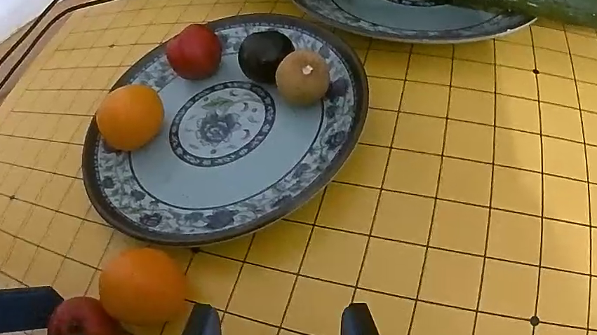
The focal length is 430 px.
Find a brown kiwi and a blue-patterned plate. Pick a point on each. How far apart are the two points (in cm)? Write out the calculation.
Brown kiwi: at (303, 71), depth ≈ 18.8 cm
Blue-patterned plate: at (233, 160), depth ≈ 20.0 cm
Gap in the image plane ≈ 5.1 cm
Depth gap = 20.0 − 18.8 = 1.2 cm
Total distance = √(gap in the image plane² + depth gap²) = √(5.1² + 1.2²) = 5.2 cm
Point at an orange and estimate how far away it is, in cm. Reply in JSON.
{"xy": [128, 118], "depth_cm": 19.6}
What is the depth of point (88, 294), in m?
0.18
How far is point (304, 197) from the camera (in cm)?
16.7
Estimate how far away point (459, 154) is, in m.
0.18
